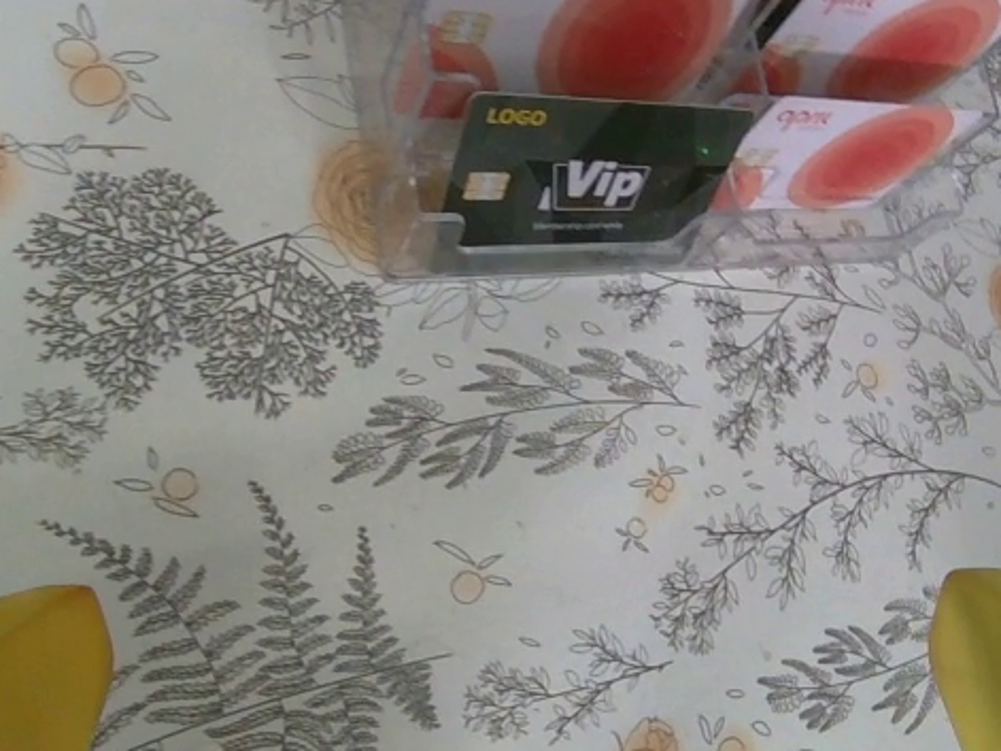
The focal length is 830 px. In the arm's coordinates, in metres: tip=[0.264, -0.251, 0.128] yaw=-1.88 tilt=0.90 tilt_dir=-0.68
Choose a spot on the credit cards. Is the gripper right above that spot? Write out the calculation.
Credit cards: pixel (591, 188)
Going straight down, the gripper lands at: (311, 626)
Error right in the picture ~ 0.061 m
Error up in the picture ~ 0.111 m
Picture right, in the arm's axes = (cos(yaw), sin(yaw)) = (cos(-1.88), sin(-1.88)) = (-0.304, -0.953)
Picture up, in the arm's axes = (-sin(yaw), cos(yaw)) = (0.953, -0.304)
Move = error right * picture right + error up * picture up = 0.061 * (-0.304, -0.953) + 0.111 * (0.953, -0.304) = (0.087, -0.092) m
Target = tip + move = (0.264, -0.251) + (0.087, -0.092) = (0.351, -0.343) m
Length of the move = sqrt(0.087**2 + (-0.092)**2) = 0.127 m
Lined up (within 0.02 m)? 0.127 >= 0.02, so no
